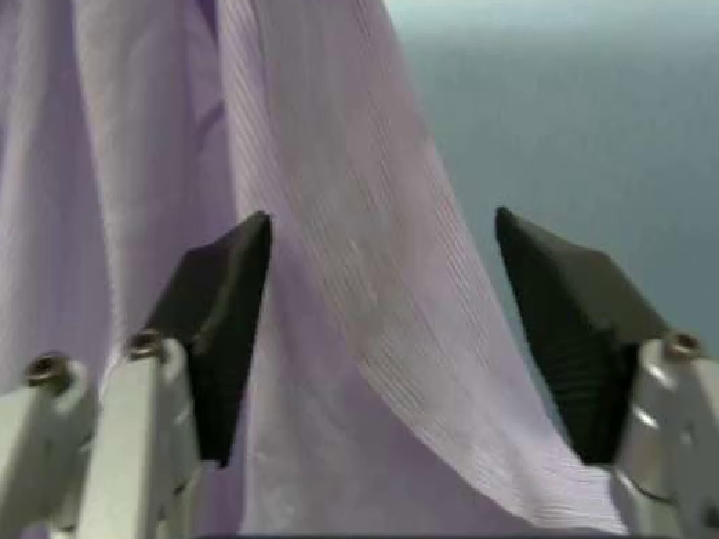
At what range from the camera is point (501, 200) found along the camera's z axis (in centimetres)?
50.0

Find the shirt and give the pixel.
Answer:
(334, 232)

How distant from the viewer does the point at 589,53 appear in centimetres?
45.6

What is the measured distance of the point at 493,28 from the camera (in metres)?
0.475

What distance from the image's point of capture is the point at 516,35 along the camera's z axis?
0.471m

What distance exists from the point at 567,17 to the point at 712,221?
0.206 m

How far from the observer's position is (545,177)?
484 millimetres

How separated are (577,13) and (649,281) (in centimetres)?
22.2

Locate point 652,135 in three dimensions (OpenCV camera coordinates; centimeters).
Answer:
(28.8, -9.9, 44.4)

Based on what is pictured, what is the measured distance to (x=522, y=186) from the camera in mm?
493

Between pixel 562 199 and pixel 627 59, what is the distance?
11.7cm

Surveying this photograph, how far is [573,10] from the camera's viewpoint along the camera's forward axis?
467mm

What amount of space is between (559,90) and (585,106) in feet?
0.094

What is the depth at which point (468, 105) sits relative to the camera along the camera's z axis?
490mm

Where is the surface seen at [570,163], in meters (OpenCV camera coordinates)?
(0.221, -0.084, 0.474)
